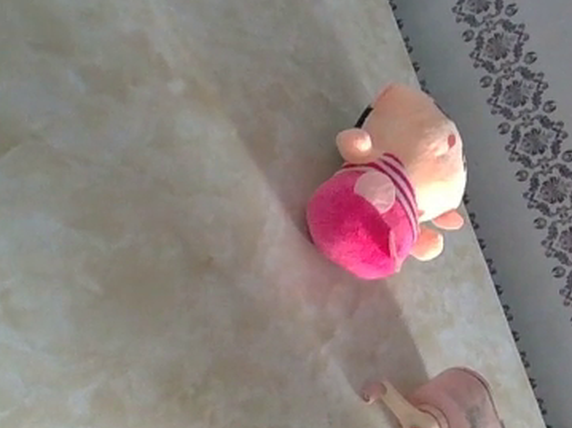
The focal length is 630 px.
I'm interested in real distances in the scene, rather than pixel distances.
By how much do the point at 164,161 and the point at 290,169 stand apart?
0.400 ft

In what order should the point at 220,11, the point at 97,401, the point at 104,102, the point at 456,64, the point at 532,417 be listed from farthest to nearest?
the point at 456,64
the point at 532,417
the point at 220,11
the point at 104,102
the point at 97,401

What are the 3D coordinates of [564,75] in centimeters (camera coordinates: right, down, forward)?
(30.4, -15.1, 69.0)

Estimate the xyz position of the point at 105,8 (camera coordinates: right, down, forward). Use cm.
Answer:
(-12.1, -13.7, 43.2)

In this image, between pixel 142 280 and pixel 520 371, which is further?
pixel 520 371

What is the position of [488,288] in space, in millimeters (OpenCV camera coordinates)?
(219, 81, 672)

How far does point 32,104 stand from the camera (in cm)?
36.7

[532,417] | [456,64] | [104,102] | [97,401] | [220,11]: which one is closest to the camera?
[97,401]

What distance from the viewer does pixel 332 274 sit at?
0.498 metres

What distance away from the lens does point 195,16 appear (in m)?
0.493

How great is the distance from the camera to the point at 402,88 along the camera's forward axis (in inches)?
20.63

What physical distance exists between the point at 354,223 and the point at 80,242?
191 mm

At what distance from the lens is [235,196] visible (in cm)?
45.4

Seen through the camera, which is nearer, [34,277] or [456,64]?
[34,277]

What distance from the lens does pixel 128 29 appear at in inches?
17.29

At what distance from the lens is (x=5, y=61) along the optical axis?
364mm

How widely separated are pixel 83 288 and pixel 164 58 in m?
0.188

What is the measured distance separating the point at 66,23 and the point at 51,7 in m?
0.012

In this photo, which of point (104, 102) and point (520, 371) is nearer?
point (104, 102)

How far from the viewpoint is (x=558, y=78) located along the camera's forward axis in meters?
0.696

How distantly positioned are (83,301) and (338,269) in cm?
22.4

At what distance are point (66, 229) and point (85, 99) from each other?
8.9cm

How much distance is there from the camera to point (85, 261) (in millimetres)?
352
